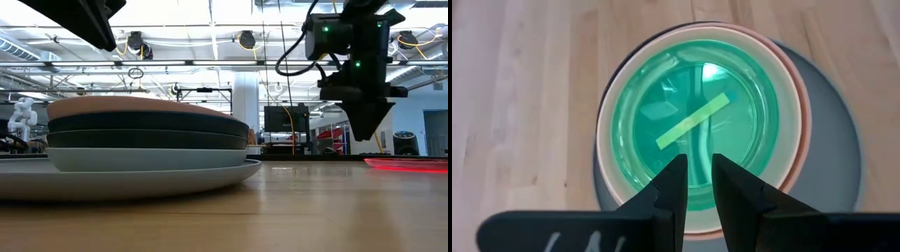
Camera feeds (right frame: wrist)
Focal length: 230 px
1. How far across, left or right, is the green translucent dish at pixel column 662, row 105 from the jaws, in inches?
From here, 1.0 in to the left.
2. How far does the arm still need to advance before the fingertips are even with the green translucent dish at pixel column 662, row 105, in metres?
Something like 0.124 m.
